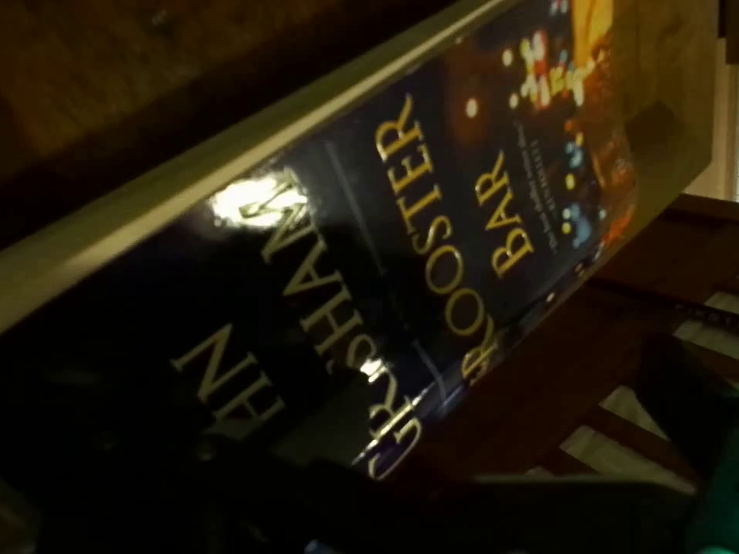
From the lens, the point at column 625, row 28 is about 226 mm away.
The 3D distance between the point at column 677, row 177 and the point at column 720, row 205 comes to 1105 mm.
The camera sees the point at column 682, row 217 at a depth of 1233 mm.
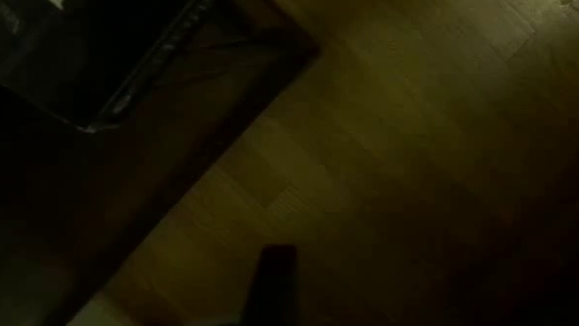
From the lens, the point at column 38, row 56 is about 221 mm away.
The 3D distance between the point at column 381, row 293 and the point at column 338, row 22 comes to 425 mm.
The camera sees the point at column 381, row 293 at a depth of 1127 mm.
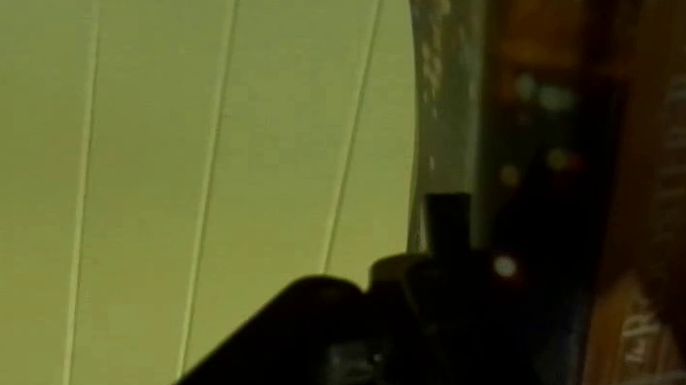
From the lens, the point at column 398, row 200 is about 430 mm away.
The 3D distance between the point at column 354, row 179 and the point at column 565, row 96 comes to 321 mm.
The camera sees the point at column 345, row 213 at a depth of 441 mm.
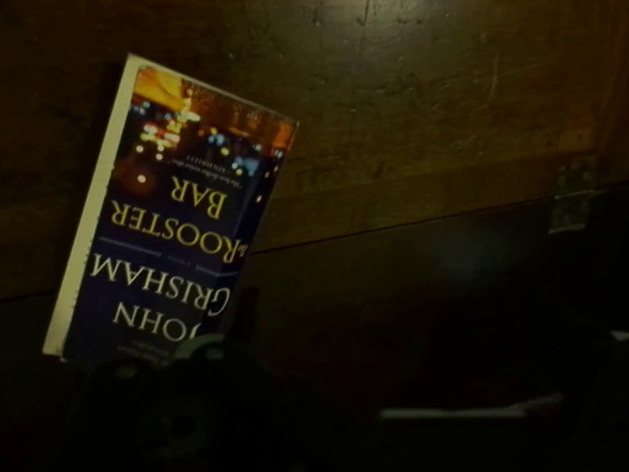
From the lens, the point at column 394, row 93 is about 349 mm away.
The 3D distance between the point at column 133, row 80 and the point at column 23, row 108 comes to 70 mm.
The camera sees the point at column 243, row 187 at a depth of 298 mm.
